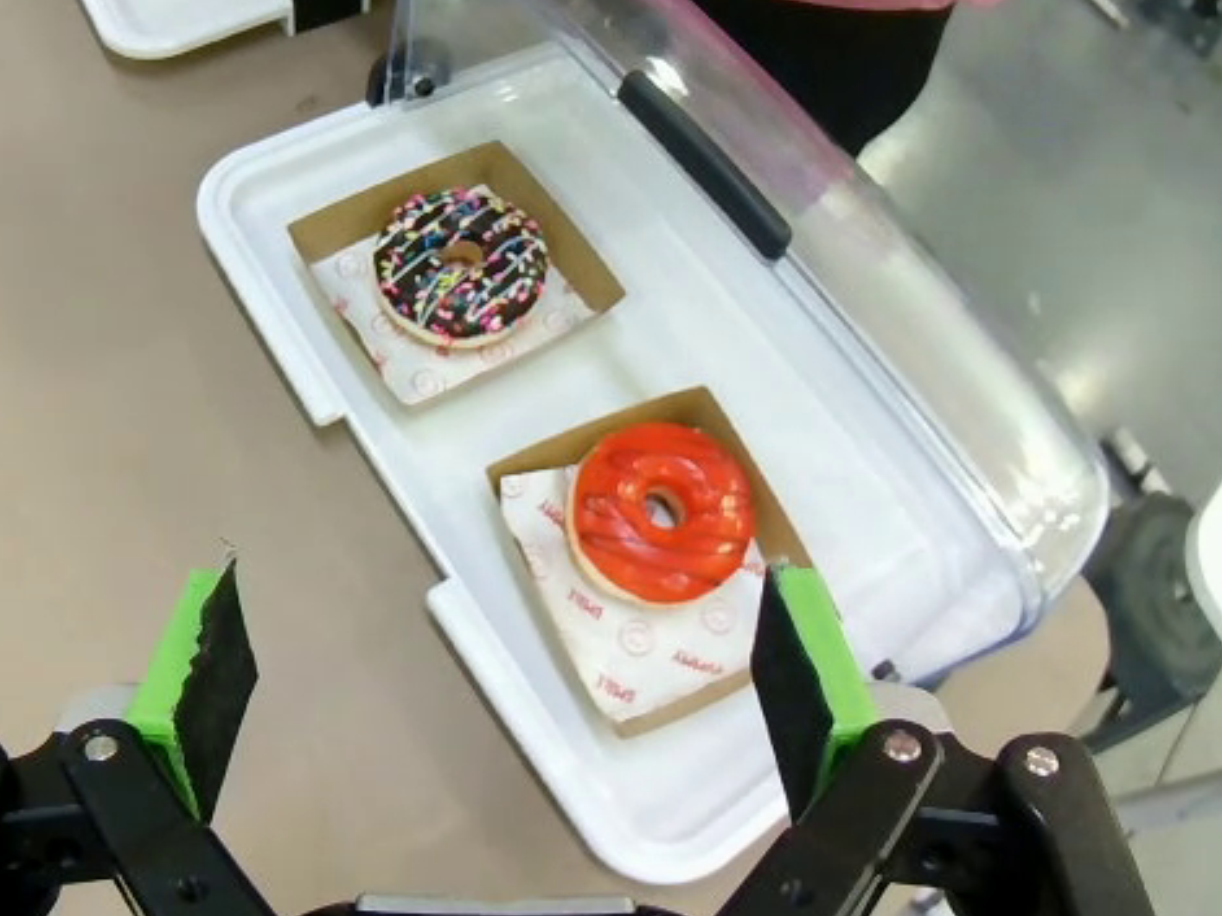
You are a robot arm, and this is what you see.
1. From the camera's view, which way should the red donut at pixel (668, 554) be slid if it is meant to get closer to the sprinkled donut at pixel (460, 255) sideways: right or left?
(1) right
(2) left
2
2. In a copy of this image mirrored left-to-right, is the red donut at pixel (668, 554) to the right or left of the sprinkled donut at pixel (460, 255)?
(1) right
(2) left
2
